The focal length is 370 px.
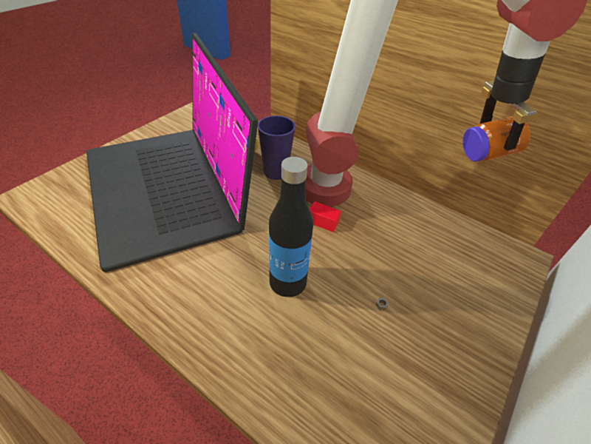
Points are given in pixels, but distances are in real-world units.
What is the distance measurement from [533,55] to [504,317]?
0.406m

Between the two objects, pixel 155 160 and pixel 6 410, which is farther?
pixel 155 160

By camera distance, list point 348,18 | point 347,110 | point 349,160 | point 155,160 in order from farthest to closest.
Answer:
point 155,160 → point 349,160 → point 347,110 → point 348,18

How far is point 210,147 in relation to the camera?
74.4 cm

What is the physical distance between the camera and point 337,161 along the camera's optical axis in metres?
0.656

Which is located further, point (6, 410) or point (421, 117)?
point (421, 117)

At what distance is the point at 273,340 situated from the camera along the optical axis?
0.527m

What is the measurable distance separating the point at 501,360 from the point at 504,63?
1.512ft

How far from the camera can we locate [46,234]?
64.3 cm

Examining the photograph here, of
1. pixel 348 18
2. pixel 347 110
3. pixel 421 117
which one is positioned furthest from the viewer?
pixel 421 117

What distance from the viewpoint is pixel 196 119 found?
2.690 feet

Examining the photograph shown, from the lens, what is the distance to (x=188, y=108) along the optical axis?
3.151 ft

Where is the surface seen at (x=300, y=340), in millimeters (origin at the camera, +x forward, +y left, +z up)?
(529, -7, -167)

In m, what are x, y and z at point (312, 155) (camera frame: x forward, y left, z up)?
(0.643, -0.030, 0.115)

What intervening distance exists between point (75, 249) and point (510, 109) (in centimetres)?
93.0

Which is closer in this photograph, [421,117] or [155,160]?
[155,160]

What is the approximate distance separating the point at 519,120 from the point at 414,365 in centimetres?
44.0

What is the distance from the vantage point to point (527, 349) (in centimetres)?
56.9

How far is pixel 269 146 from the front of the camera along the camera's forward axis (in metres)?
0.709

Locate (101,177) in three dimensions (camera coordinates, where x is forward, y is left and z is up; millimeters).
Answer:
(736, 382, 87)

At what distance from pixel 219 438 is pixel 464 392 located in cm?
98.1

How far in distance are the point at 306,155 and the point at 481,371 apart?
0.537 meters

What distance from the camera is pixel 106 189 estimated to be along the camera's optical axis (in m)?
0.714
